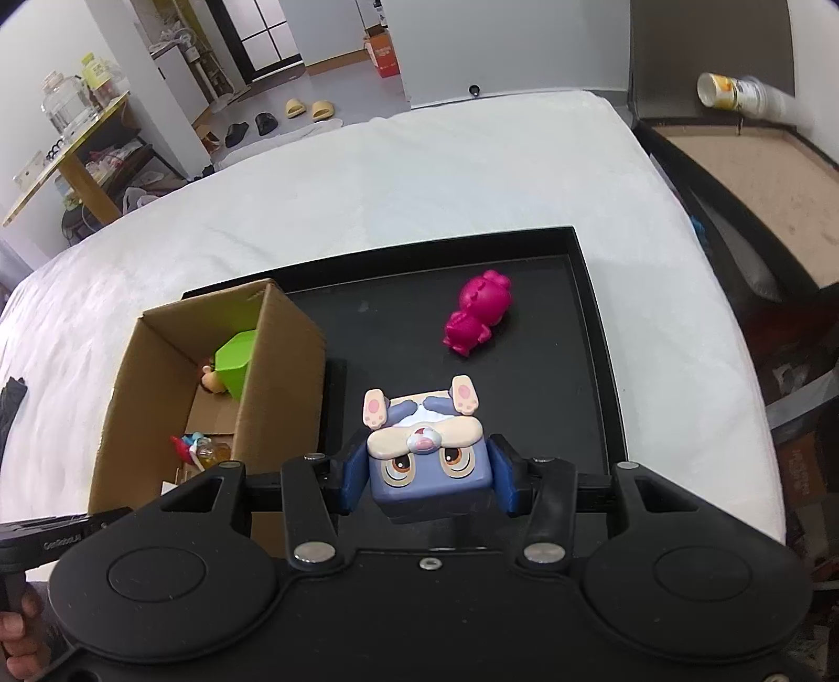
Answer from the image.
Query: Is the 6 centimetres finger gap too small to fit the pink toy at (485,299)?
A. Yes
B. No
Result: B. No
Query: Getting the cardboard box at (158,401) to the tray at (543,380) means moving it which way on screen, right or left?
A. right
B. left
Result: A. right
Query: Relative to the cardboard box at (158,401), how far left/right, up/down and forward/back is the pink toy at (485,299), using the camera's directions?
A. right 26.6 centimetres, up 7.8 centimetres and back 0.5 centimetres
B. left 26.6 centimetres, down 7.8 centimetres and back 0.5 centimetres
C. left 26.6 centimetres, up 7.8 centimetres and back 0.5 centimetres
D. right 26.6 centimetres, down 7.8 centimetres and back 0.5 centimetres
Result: A. right 26.6 centimetres, up 7.8 centimetres and back 0.5 centimetres
